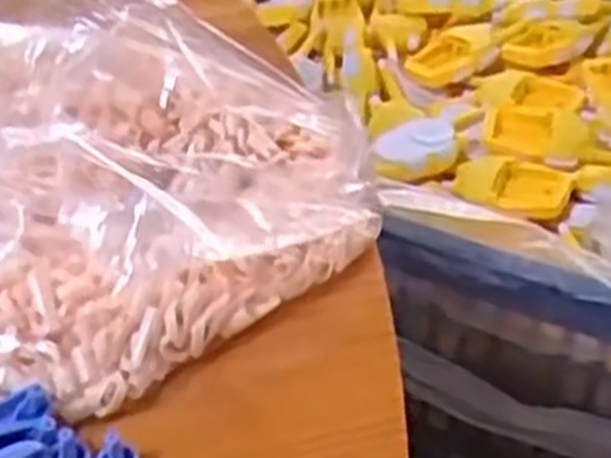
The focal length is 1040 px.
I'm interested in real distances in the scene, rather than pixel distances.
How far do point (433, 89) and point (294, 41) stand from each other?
215 millimetres

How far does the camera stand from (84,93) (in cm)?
42.8

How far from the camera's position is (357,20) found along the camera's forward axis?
1312mm

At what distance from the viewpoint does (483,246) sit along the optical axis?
87.2 cm

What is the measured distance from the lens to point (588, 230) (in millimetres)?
992

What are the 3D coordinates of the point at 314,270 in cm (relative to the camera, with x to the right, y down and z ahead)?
(0.3, 1.5, 37.9)

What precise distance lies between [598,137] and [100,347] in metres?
0.819

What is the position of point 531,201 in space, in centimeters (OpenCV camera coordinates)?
(22.1, -2.6, 103.4)

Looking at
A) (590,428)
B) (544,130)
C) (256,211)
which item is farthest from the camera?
(544,130)

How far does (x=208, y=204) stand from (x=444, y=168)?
72.7 centimetres

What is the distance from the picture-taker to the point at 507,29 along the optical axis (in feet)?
4.023

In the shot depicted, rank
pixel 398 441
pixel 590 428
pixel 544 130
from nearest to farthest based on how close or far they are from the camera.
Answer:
pixel 398 441 < pixel 590 428 < pixel 544 130

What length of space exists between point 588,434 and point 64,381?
62.2 centimetres

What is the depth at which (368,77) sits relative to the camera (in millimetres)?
1194

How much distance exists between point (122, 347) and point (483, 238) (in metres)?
0.566

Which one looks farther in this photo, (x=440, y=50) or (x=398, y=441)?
(x=440, y=50)

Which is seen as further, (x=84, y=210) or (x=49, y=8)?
(x=49, y=8)

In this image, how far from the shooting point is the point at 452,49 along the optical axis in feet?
3.954

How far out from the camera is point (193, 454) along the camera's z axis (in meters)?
0.334

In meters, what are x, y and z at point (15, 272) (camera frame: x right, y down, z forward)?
(-0.102, 0.015, 0.360)

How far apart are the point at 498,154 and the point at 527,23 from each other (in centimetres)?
22.8

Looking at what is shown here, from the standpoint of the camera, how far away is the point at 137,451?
13.08 inches
